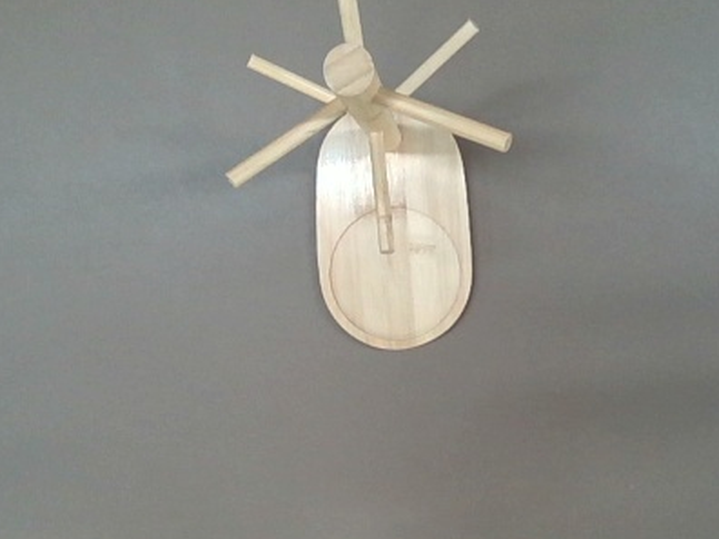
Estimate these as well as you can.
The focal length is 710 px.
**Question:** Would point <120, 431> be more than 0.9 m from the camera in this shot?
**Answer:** No

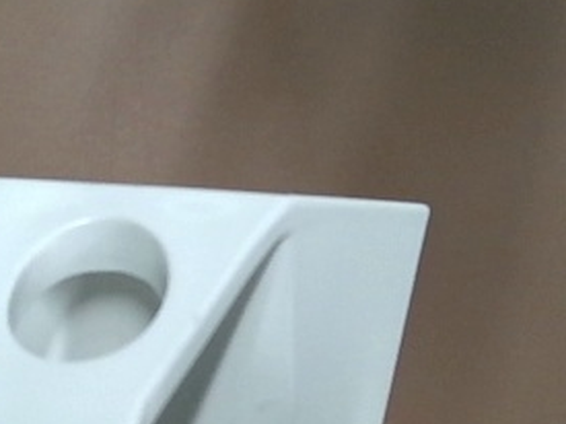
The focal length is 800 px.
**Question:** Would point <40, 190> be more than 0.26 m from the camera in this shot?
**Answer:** No

